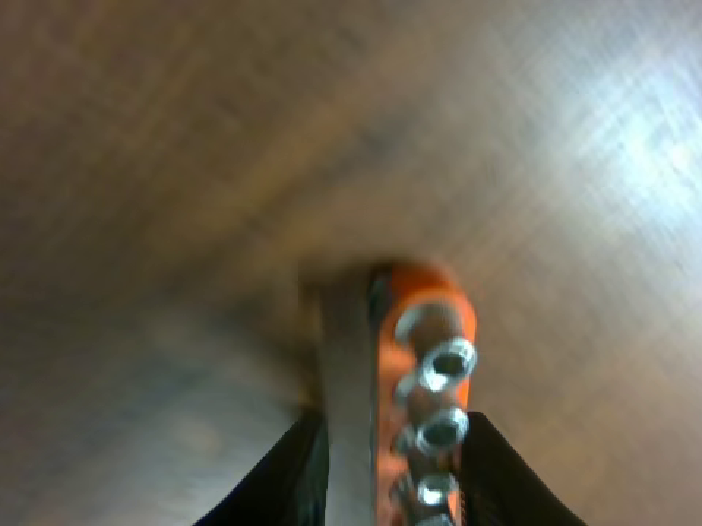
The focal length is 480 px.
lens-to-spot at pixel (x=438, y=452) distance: 3.1 inches
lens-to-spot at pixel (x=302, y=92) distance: 2.7 inches
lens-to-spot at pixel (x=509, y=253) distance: 3.3 inches
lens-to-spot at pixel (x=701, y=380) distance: 4.1 inches
